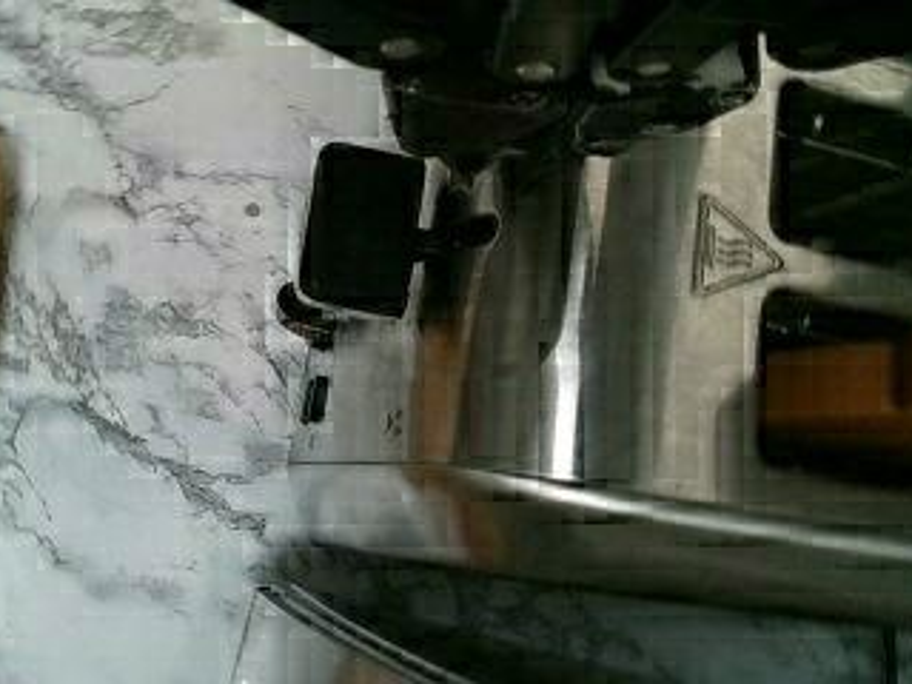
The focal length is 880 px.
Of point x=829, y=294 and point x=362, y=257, point x=829, y=294 is higher.
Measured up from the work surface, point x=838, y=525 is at 0.187 meters.
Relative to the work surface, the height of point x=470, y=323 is 0.161 meters.
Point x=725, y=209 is 0.189 meters above the work surface.
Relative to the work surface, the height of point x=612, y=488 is 0.180 meters.
